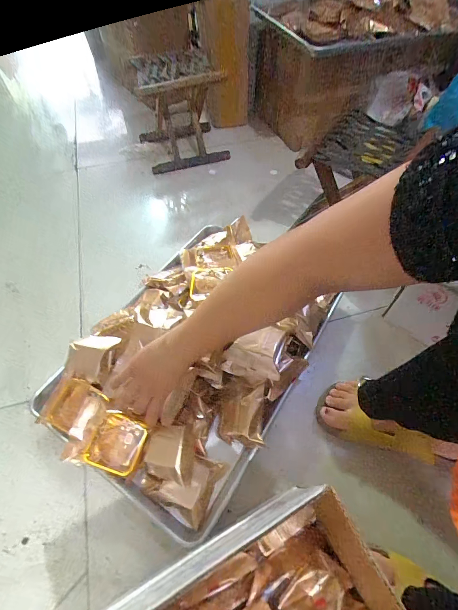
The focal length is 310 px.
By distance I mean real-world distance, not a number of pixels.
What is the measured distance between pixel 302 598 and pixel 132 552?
301mm

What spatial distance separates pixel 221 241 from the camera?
750 mm

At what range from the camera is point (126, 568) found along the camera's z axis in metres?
0.48

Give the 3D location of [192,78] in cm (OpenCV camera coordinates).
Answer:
(-11.4, -70.6, 95.3)

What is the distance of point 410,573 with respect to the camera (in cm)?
44.3

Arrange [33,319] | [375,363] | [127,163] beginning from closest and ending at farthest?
[375,363] → [33,319] → [127,163]

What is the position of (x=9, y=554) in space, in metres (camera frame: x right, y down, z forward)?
(-0.353, 0.402, 0.492)

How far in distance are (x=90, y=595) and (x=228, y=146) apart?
3.906 feet

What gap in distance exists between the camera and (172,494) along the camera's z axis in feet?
1.68

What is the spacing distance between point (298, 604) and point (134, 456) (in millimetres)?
309

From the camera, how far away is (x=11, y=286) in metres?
0.78

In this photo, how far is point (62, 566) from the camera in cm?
48.5

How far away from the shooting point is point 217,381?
0.60 m

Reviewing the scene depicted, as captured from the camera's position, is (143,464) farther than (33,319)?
No

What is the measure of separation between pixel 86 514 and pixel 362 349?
62.4 cm

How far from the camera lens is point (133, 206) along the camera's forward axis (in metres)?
1.00

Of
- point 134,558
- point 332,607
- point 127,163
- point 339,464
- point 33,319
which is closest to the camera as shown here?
point 332,607

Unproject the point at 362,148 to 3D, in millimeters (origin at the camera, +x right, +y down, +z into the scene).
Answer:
(272, -320, 625)

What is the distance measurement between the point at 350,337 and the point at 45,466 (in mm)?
657

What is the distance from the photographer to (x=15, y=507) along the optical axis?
1.735 ft

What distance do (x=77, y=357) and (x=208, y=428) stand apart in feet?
0.94

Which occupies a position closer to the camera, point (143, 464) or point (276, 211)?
point (143, 464)
